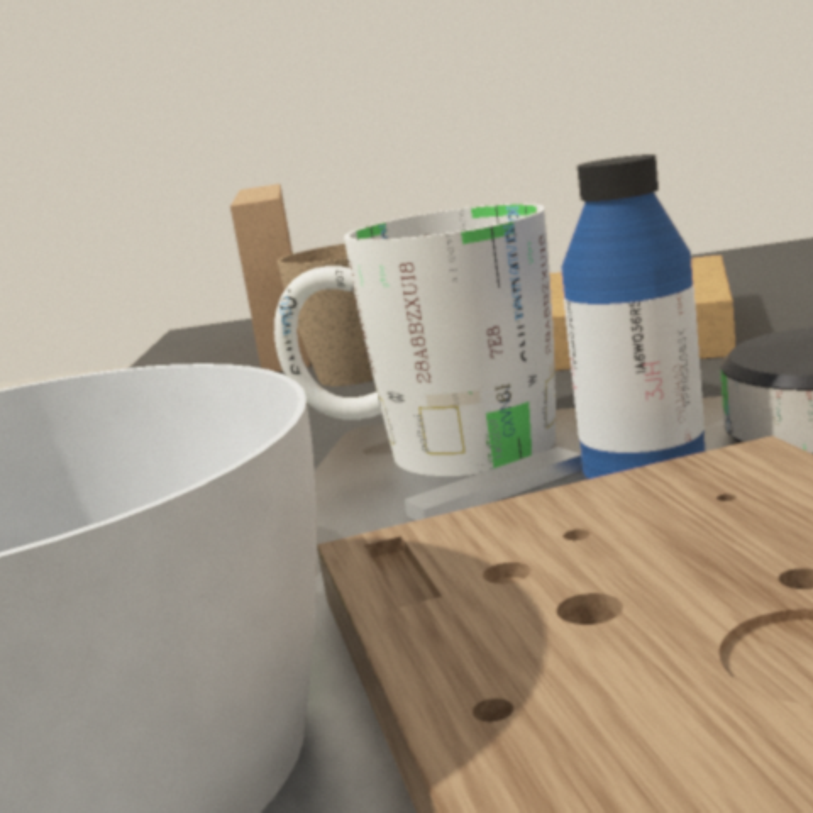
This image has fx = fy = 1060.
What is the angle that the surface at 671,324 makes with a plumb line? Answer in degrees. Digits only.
0
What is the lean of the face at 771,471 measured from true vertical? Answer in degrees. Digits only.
90
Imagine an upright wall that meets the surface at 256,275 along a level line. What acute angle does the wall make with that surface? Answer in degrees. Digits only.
0
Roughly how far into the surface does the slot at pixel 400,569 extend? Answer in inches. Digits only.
0.2
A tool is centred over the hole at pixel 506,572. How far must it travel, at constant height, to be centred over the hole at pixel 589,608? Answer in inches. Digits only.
1.4
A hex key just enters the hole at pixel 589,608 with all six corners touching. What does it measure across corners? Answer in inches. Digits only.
0.7
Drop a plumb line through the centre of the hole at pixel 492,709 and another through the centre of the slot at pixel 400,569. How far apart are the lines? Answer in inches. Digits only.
3.4
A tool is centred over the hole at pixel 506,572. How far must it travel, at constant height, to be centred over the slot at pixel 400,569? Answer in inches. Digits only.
1.3
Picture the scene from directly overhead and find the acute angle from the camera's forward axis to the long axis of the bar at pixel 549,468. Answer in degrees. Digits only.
64
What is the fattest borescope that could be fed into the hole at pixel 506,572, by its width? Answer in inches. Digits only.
0.6
